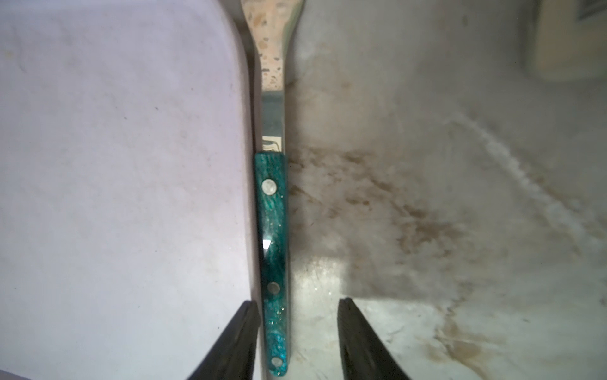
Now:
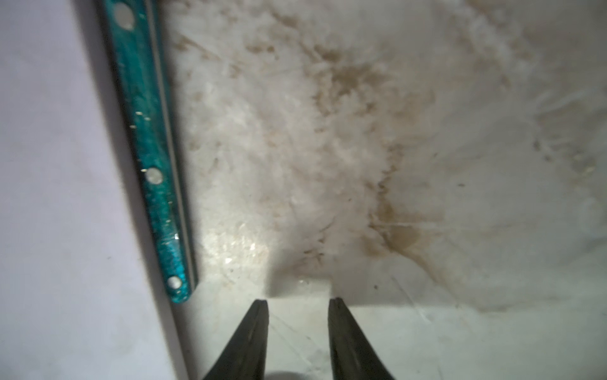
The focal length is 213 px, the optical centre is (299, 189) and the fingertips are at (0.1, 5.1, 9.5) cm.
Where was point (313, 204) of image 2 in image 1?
[386, 313]
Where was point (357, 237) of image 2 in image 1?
[422, 343]
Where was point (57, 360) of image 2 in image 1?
out of view
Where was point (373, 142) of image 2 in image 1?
[447, 277]
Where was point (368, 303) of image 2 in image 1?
out of view
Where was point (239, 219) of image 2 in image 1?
[319, 314]
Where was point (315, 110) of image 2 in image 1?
[398, 248]
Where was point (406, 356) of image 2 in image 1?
out of view
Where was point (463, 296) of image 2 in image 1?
out of view
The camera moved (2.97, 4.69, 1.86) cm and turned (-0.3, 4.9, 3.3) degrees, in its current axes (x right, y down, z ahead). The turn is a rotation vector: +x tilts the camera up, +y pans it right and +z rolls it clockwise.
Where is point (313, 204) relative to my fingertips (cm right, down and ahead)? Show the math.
Same point in image 1: (386, 313)
Lens distortion: small, but non-square pixels can throw off triangulation
Estimated depth: about 8.7 cm
Right of the camera = (x - centre x) * depth / focal length = (313 - 299) * 8.7 / 213 = 0.6 cm
Down from the camera = (y - centre y) * depth / focal length = (204 - 189) * 8.7 / 213 = 0.6 cm
Offset = (right, down, depth) - fingertips = (0.6, 0.6, 8.7) - (0.1, 5.1, 9.5) = (0.5, -4.5, -0.8) cm
Is that point where the fingertips would close? no
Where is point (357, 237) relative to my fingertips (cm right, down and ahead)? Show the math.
Same point in image 1: (422, 343)
Lens distortion: small, but non-square pixels can throw off triangulation
Estimated depth: about 8.9 cm
Right of the camera = (x - centre x) * depth / focal length = (357 - 299) * 8.9 / 213 = 2.4 cm
Down from the camera = (y - centre y) * depth / focal length = (237 - 189) * 8.9 / 213 = 2.0 cm
Offset = (right, down, depth) - fingertips = (2.4, 2.0, 8.9) - (0.1, 5.1, 9.5) = (2.3, -3.1, -0.6) cm
Is that point where the fingertips would close? no
